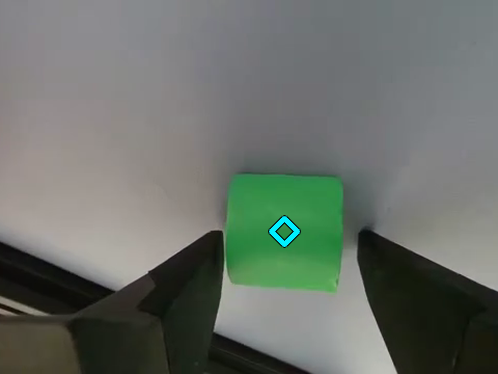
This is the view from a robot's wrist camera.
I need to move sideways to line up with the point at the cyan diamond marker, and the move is 0.004 metres left.
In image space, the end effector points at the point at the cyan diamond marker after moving up.
